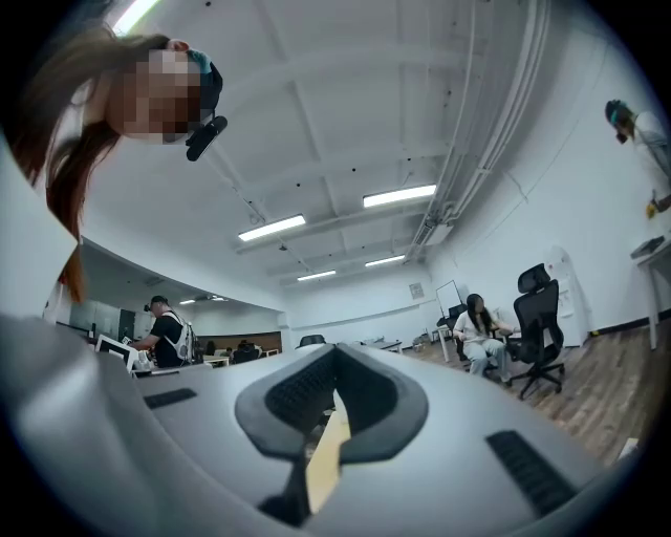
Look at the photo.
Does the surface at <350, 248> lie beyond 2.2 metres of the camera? yes
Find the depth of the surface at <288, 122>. 1.70 metres
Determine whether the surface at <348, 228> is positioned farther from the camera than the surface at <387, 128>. yes
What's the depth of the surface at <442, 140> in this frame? 2.05 metres
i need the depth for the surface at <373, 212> 3.43 metres
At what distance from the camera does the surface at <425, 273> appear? 5.41 metres
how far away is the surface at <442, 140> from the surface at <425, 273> 4.42 metres
